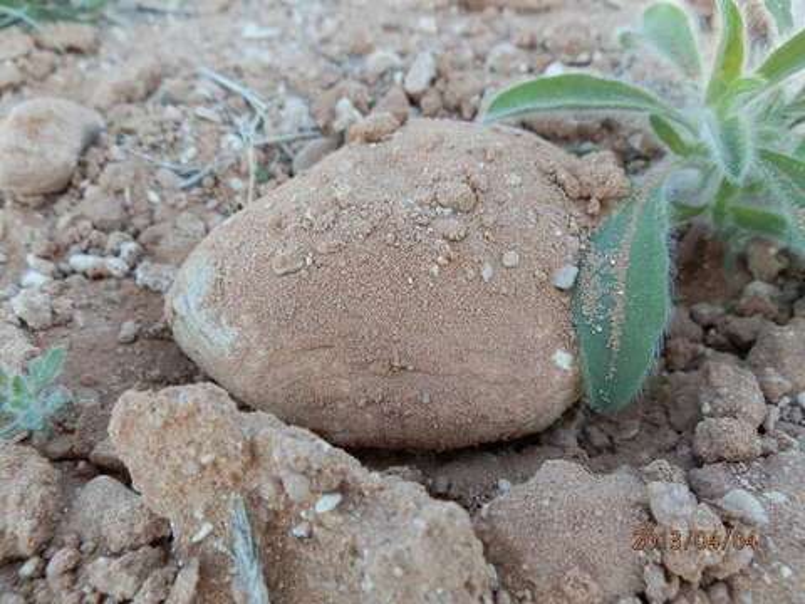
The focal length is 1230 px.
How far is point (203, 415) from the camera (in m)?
0.216
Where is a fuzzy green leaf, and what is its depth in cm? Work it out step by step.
Location: (623, 301)
Endpoints: (606, 410), (654, 187)
Apparent size = sqrt((654 - 606)^2 + (410 - 187)^2) = 228 px
Physical size: about 4.8 cm
Distance from the camera = focal length * physical size / apparent size = 1230 * 4.8 / 228 = 25.9 cm
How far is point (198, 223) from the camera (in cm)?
29.9
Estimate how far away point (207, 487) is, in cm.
21.8
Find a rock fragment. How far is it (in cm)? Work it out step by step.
Location: (396, 274)
Endpoints: (175, 331), (574, 260)
Apparent size = sqrt((574 - 175)^2 + (331 - 260)^2) = 405 px
Physical size: about 8.3 cm
Distance from the camera = focal length * physical size / apparent size = 1230 * 8.3 / 405 = 25.2 cm
